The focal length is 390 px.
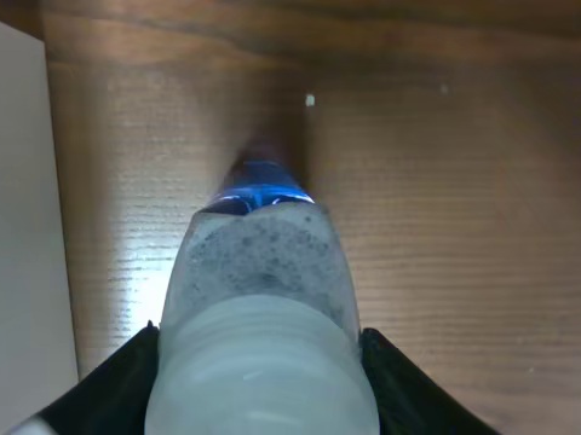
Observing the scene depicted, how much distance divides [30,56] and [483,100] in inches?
7.71

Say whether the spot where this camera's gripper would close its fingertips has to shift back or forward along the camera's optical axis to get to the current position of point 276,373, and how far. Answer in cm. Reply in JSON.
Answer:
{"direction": "back", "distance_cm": 2.8}

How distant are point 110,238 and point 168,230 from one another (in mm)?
28

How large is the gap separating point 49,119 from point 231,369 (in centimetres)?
15.2

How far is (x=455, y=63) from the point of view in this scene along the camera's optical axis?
0.181 m

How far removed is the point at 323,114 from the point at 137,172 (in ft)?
0.291

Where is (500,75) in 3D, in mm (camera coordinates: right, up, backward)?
(95, 64, -184)

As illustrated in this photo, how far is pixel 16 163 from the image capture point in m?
0.137

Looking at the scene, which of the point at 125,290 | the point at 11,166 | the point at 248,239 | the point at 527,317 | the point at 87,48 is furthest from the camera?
the point at 527,317

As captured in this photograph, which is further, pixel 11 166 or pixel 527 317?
pixel 527 317

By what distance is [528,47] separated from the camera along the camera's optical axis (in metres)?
0.183

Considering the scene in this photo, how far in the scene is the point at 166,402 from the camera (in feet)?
0.218

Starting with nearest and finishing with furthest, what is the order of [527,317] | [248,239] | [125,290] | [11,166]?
[248,239]
[11,166]
[125,290]
[527,317]

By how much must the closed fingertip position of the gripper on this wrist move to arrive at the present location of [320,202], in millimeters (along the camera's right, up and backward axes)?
(21, 42, -91)

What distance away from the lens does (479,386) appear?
0.700 ft

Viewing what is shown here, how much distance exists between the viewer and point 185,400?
0.213 feet

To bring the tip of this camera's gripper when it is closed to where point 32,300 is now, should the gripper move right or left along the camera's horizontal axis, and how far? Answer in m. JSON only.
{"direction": "left", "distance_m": 0.095}

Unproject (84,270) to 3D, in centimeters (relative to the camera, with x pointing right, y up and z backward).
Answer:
(-9.8, -2.5, -17.9)

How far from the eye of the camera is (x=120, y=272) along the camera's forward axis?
18.2 cm

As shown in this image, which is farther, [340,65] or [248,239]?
[340,65]

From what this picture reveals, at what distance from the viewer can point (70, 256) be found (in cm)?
17.7

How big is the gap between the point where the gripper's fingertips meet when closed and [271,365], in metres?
0.029

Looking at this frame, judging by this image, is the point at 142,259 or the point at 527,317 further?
the point at 527,317

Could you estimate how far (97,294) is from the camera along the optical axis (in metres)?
0.182

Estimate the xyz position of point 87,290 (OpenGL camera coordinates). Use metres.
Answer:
(-0.098, -0.035, -0.181)

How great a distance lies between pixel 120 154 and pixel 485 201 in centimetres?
17.3
